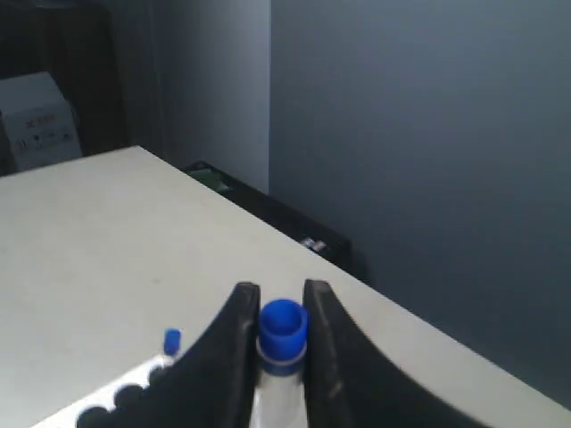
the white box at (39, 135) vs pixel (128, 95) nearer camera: the white box at (39, 135)
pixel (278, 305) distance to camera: 10 cm
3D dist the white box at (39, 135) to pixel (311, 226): 101 cm
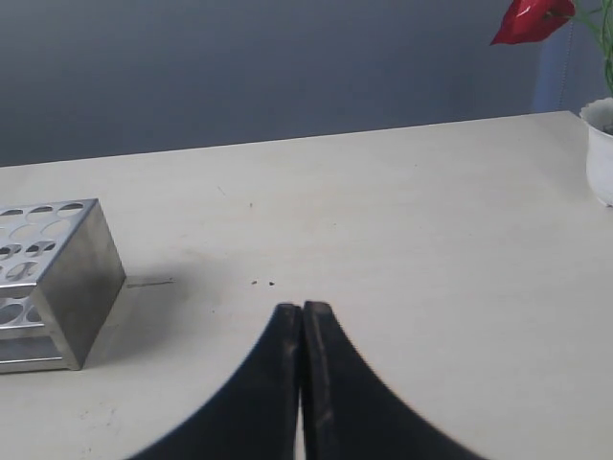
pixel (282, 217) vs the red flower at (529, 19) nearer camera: pixel (282, 217)
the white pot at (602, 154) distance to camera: 45 cm
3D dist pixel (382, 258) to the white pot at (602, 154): 23 cm
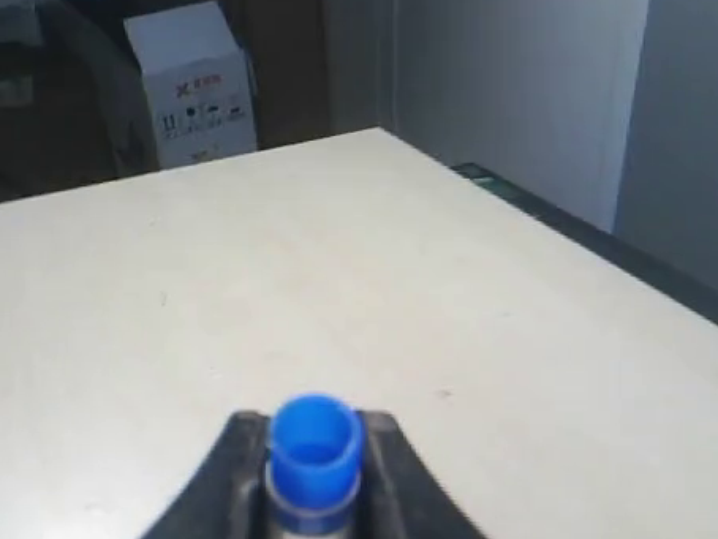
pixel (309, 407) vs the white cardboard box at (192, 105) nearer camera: pixel (309, 407)
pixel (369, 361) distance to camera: 49 cm
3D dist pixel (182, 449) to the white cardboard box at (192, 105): 118 cm
